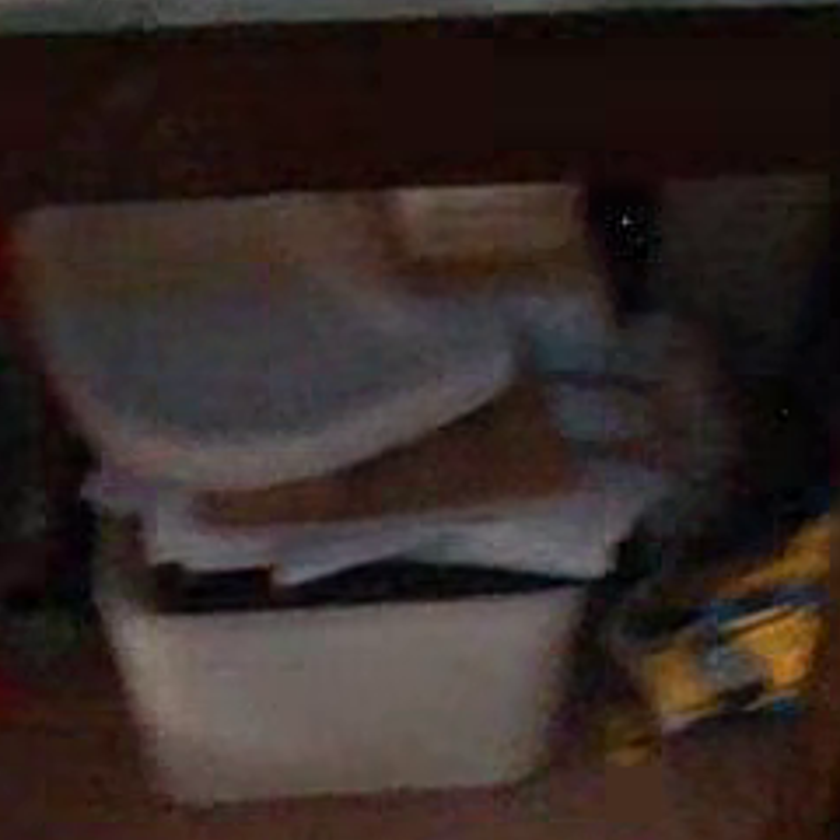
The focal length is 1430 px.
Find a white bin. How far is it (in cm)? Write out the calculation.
Location: (337, 701)
Endpoints: (116, 659), (553, 717)
Span in pixels = sqrt((553 - 116)^2 + (717 - 659)^2) = 441 px
Actual span: about 29.6 cm
Depth = focal length * actual span / span in pixels = 1430 * 29.6 / 441 = 96.0 cm
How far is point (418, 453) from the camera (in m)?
0.910
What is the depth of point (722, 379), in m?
1.015
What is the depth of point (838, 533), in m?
0.704
